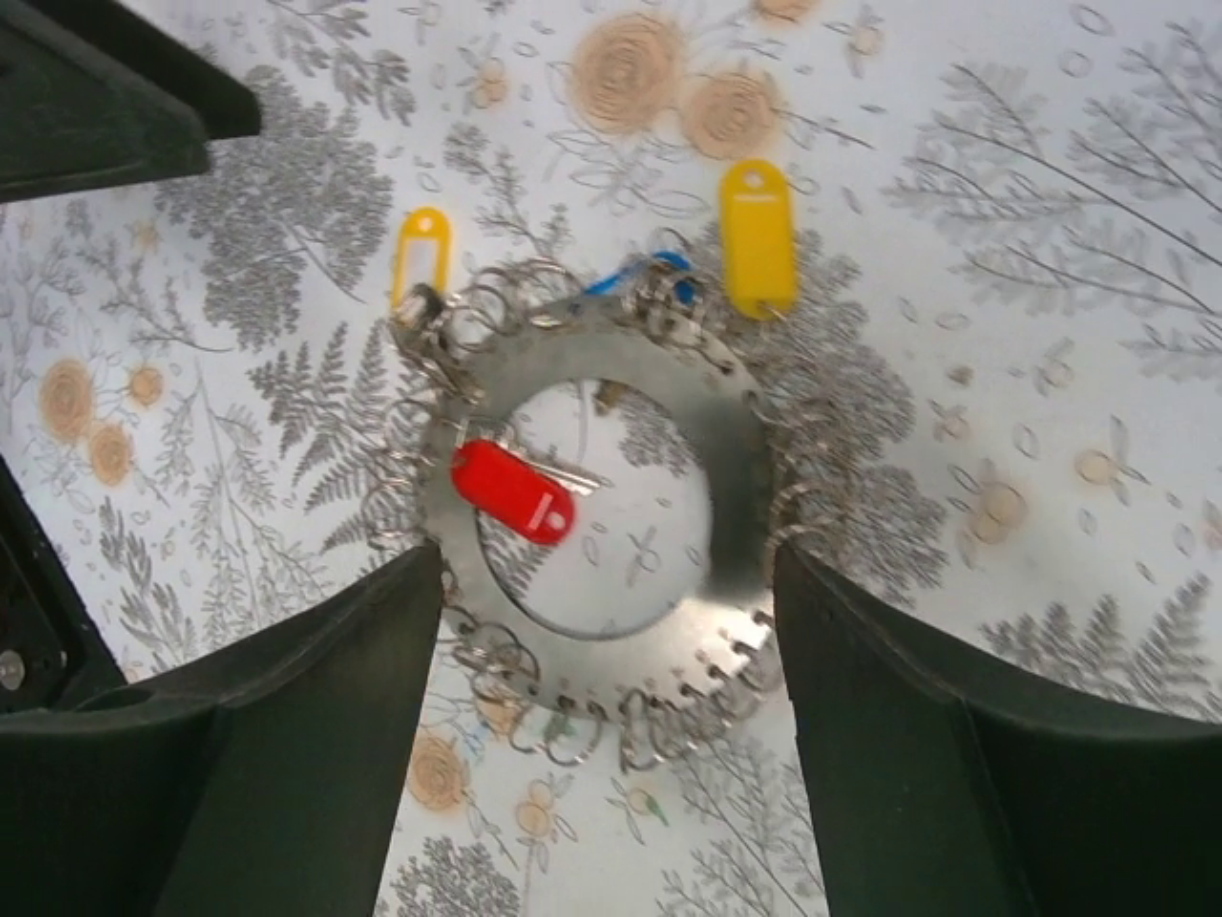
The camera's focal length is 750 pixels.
- Is the width of the red key located at x=512, y=491 above 5 centimeters? Return a boolean.
- False
- What depth does the camera see the yellow key located at x=758, y=235 at? Answer in cm. Tell me briefly.
- From the viewpoint of this photo, the yellow key located at x=758, y=235 is 22.1 centimeters away.
- How long is the red key located at x=512, y=491 from one end to the other? Answer in cm. Tell me briefly.
- At its longest, the red key located at x=512, y=491 measures roughly 4.8 centimeters.
